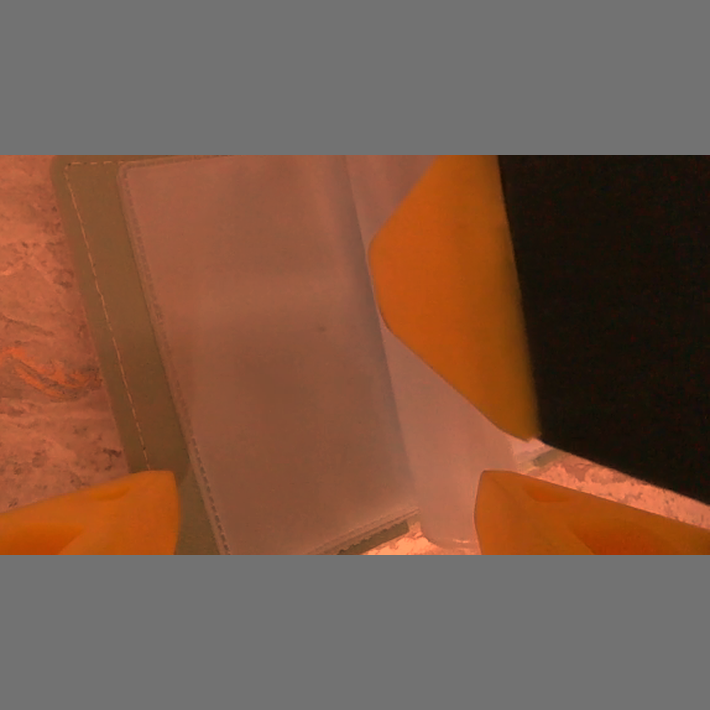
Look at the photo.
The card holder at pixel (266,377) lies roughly 33 millimeters from the fingertips.
